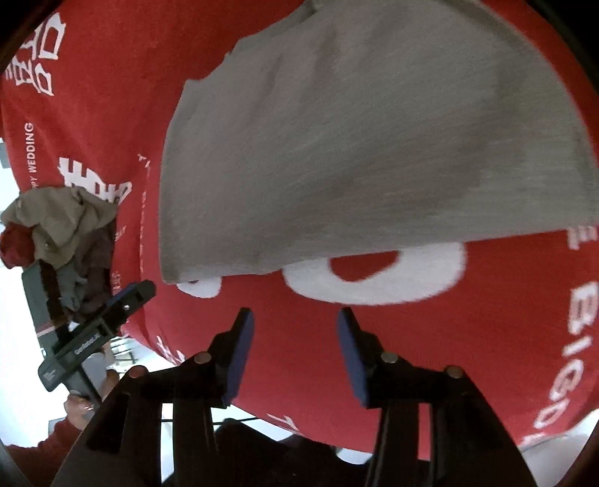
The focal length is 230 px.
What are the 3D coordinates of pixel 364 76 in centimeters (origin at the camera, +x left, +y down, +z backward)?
(-4.8, -12.3, -12.1)

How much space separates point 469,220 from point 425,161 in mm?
42

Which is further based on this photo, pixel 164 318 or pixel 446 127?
pixel 164 318

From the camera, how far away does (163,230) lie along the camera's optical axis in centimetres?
27.3

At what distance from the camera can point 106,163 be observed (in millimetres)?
412

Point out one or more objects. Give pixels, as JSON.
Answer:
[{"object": "red worktop", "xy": [412, 356]}]

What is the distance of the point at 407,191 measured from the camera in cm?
12.0

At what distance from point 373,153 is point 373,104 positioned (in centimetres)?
3.5

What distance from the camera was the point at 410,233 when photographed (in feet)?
0.404

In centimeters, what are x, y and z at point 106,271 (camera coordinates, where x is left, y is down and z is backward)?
(73.8, 6.7, -67.9)

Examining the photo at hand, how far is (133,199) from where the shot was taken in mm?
533

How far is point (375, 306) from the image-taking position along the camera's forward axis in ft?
0.466

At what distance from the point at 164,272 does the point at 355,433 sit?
0.289 metres

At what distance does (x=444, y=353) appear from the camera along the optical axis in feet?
0.380

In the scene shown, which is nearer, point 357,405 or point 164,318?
point 357,405

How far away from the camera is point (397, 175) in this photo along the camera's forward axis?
12.2 cm

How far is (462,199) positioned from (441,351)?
0.093 metres
